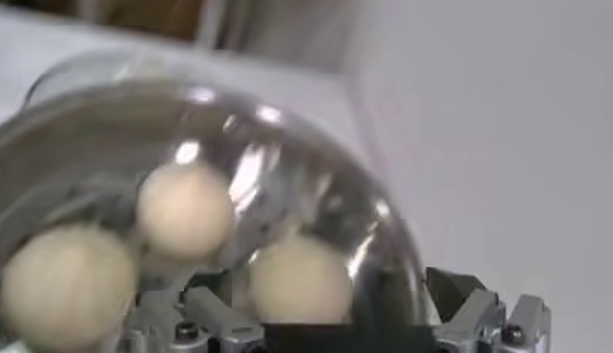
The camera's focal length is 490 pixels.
estimated depth of point (33, 248): 296 mm
point (291, 237) camera distance: 397 mm
point (92, 50) observed depth: 732 mm
point (423, 178)-point (286, 162) closer to camera: point (286, 162)
farther target (point (279, 42), point (127, 136)): point (279, 42)
range point (92, 50) to point (127, 136): 397 mm
point-to-point distance point (279, 42)–point (423, 178): 827 mm
